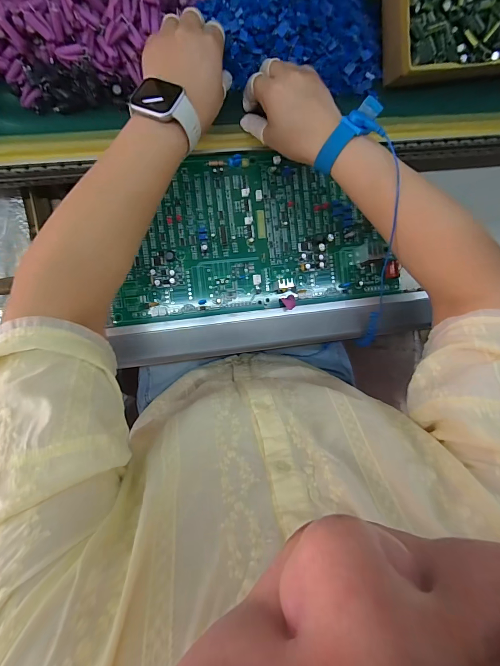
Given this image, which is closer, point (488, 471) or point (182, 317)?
point (488, 471)

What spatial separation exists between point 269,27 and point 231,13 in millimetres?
43

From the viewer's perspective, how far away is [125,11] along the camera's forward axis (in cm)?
33.1

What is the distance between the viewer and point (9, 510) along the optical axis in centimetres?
18.3

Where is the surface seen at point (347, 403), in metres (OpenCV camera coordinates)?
(0.093, 0.067, 0.311)

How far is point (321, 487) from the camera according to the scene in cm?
24.8

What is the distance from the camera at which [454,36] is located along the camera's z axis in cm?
36.7

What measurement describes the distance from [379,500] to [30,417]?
248mm

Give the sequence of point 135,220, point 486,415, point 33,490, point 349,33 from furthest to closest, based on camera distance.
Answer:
1. point 349,33
2. point 135,220
3. point 486,415
4. point 33,490

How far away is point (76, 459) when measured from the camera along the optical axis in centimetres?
20.3

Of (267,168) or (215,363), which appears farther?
(215,363)

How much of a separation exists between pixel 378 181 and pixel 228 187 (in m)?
0.172

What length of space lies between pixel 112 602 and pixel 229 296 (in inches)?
11.74

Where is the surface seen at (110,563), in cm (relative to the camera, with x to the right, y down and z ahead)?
(-7.8, 13.0, 18.3)

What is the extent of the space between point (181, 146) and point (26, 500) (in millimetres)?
293

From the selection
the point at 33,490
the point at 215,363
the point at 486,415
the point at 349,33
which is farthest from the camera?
the point at 215,363

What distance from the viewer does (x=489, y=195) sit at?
0.767m

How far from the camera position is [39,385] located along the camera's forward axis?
0.716 feet

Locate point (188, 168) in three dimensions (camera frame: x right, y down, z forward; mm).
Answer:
(-73, -195, 387)

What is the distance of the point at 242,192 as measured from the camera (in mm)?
395

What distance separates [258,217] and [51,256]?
0.236 meters

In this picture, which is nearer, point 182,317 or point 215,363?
point 182,317

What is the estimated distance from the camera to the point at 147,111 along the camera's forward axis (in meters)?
0.276
